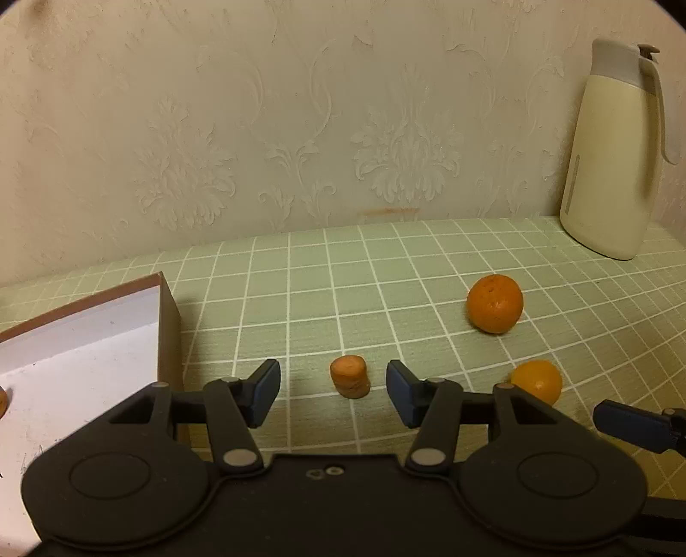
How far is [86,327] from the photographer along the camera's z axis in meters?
0.212

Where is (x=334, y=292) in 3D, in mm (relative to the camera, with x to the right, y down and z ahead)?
(-2, 2, 265)

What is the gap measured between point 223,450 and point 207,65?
345 mm

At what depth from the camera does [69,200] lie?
29.9 centimetres

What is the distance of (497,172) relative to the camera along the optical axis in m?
0.353

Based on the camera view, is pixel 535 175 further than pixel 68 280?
Yes

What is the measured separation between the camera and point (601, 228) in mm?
277

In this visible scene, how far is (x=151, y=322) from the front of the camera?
0.775 ft

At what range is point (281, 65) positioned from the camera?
10.34 inches

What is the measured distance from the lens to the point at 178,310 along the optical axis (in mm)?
245

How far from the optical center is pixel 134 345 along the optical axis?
219 millimetres

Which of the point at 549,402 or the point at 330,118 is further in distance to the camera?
the point at 330,118

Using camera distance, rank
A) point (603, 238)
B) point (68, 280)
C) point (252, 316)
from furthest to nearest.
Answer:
1. point (68, 280)
2. point (603, 238)
3. point (252, 316)

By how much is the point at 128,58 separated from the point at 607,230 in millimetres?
580

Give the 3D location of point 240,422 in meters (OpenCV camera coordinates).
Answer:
(-0.025, 0.034, 0.075)

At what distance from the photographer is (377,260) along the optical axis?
0.978ft

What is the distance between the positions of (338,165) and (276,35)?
0.538 ft

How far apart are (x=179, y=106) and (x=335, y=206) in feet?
0.711

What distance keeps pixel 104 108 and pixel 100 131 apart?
0.029 metres

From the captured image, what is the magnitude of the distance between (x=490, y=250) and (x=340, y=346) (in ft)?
0.644

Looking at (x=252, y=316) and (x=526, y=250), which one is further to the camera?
(x=526, y=250)

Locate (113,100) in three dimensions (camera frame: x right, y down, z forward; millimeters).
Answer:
(-253, -215, 245)

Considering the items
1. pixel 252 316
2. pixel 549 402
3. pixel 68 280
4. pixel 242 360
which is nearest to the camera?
pixel 549 402
